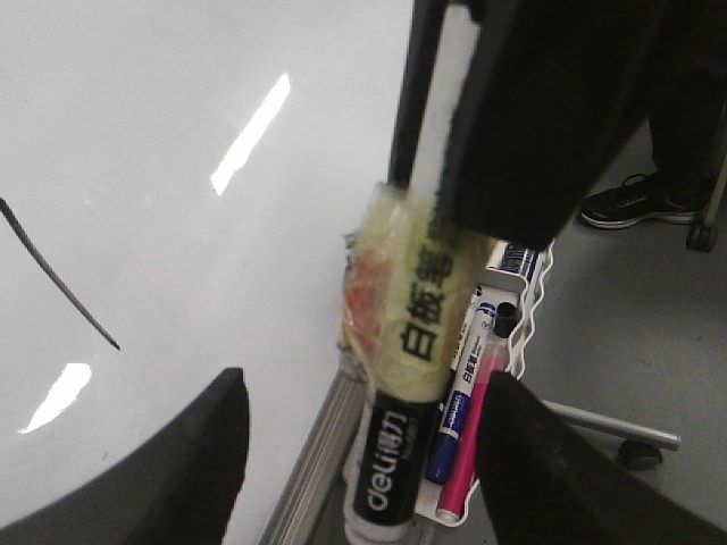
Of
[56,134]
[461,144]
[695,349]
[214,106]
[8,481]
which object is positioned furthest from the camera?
[695,349]

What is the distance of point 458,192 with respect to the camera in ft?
0.263

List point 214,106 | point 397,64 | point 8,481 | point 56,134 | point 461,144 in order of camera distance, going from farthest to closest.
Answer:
point 397,64 → point 214,106 → point 56,134 → point 8,481 → point 461,144

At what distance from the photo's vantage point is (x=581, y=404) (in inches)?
48.23

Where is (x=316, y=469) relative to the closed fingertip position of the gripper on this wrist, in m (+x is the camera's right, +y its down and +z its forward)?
(-0.019, 0.058, 0.117)

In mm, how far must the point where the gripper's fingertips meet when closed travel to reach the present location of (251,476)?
123

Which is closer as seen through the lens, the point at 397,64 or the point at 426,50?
the point at 426,50

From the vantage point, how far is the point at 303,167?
27.0 centimetres

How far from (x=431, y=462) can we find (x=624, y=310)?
1129 millimetres

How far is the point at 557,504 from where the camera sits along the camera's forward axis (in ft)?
0.250

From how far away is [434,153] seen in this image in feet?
0.267

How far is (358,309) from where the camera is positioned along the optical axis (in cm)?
9.1

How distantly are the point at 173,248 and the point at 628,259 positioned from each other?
144.2 cm

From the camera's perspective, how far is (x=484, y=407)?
0.108 m

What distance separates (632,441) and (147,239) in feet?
3.901

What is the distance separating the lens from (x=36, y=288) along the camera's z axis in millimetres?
189

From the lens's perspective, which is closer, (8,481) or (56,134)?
(8,481)

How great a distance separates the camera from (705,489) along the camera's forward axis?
109.8 centimetres

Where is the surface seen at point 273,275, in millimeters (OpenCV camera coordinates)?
(-40, 11, 245)

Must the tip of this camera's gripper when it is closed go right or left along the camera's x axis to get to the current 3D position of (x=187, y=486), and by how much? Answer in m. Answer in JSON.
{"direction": "left", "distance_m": 0.023}

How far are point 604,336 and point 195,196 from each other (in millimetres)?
1280

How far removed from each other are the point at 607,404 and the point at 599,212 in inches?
21.93

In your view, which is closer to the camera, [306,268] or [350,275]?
[350,275]

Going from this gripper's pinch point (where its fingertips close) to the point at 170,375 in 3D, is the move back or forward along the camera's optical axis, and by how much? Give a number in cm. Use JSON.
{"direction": "forward", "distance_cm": 9.2}

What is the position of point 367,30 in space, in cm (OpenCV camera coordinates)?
(0.2, -12.6, 32.1)

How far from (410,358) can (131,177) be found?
0.552 feet

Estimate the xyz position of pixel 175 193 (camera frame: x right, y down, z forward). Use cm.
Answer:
(-7.6, -2.3, 22.7)
